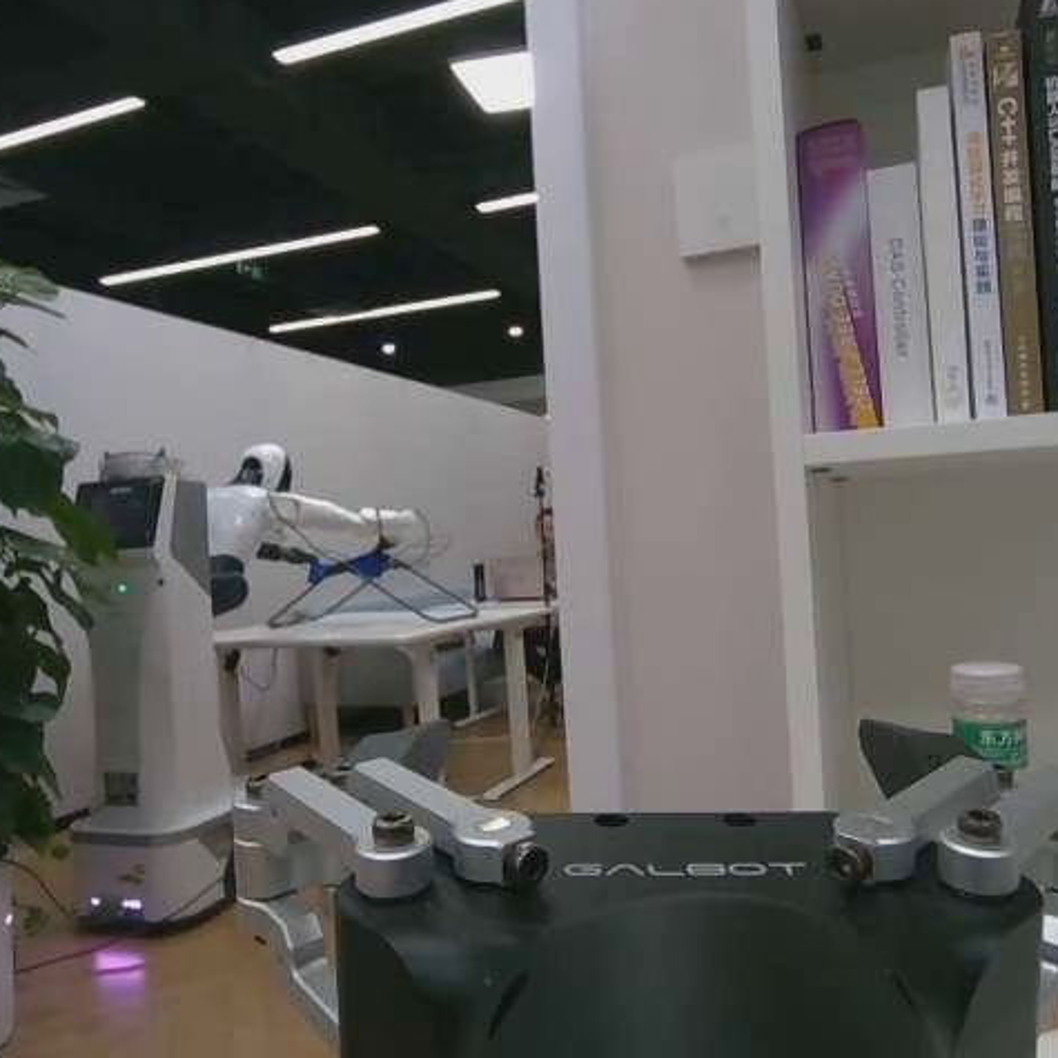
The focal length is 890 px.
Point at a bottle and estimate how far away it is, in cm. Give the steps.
Position in the image: (987, 689)
Edges: (955, 723), (1026, 720)
Apparent size = sqrt((1026 - 955)**2 + (723 - 720)**2) = 71 px
True size ~ 3.9 cm
Depth = focal length * true size / apparent size = 890 * 3.9 / 71 = 48.9 cm
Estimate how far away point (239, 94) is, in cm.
470.8
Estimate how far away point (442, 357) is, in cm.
708.4
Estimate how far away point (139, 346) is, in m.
3.896
